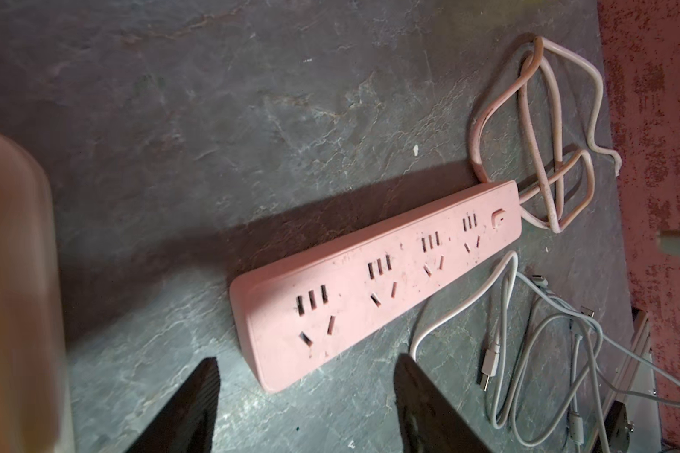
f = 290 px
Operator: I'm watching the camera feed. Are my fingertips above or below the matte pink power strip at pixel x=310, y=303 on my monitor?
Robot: Below.
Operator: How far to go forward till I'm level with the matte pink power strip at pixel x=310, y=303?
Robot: ~3.3 centimeters.
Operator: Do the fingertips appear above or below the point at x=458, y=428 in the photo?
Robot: Above.
